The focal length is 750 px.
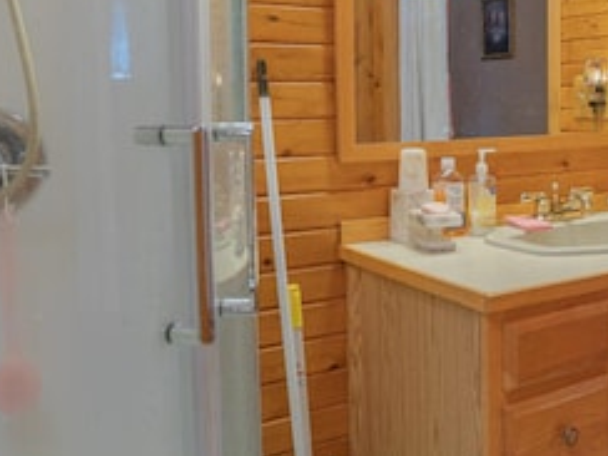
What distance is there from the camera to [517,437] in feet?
4.54

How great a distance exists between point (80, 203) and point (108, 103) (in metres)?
0.18

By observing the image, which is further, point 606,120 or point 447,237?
point 606,120

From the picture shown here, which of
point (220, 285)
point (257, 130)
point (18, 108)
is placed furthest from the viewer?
point (257, 130)

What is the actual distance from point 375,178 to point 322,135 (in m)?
0.17

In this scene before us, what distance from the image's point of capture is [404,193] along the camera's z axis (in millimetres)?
1781

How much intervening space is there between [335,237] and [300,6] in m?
0.55

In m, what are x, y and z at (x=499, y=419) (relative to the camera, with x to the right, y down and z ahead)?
(0.36, 0.35, 1.37)

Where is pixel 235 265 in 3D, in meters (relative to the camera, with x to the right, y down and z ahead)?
(-0.10, 0.05, 1.22)

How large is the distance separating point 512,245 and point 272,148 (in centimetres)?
59

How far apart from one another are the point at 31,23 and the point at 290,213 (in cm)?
65

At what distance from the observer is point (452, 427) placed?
146cm

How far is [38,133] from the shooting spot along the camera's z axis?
1431 mm

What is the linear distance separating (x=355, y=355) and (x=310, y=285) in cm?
20

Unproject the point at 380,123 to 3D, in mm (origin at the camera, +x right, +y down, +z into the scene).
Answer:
(187, -255, 1814)

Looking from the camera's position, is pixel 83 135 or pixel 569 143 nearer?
pixel 83 135

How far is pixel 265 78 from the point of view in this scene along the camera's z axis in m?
1.64

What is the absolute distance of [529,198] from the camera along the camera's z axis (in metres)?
1.96

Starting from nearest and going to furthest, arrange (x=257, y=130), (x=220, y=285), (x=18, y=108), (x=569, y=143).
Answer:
(x=220, y=285), (x=18, y=108), (x=257, y=130), (x=569, y=143)

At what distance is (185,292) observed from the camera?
49.5 inches

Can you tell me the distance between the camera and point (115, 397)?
1513 mm

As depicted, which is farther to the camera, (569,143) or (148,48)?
(569,143)

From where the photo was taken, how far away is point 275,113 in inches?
68.1
